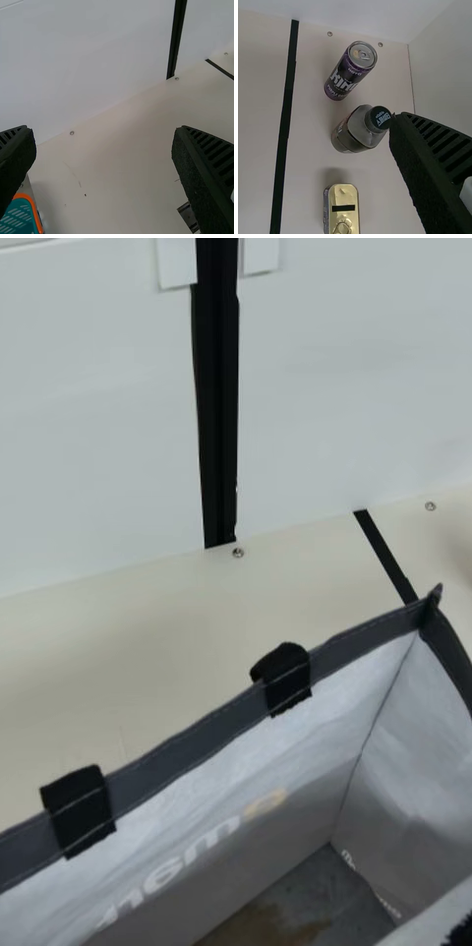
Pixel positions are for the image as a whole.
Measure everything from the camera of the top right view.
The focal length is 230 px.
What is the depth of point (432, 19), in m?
0.548
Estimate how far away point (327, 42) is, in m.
0.567
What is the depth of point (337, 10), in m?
0.530
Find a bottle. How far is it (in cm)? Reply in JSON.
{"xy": [354, 134], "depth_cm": 37.3}
